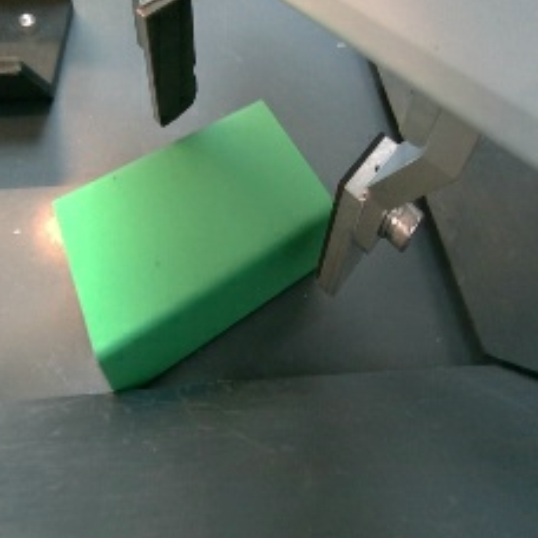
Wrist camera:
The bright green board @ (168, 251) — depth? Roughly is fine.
About 14 centimeters from the camera.
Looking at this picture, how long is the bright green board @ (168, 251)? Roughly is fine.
I'd put the bright green board @ (168, 251) at 10 centimeters.
